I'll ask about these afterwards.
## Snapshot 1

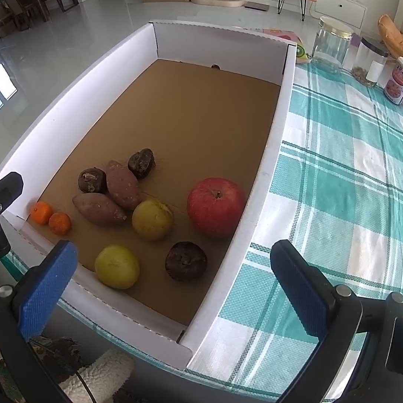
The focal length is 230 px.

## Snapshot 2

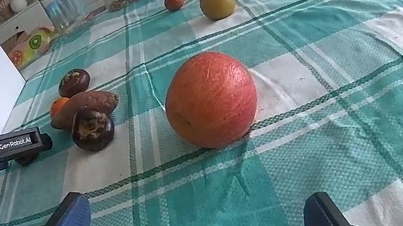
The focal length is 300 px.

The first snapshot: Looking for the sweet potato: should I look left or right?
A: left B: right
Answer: A
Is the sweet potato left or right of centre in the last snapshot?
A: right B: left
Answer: B
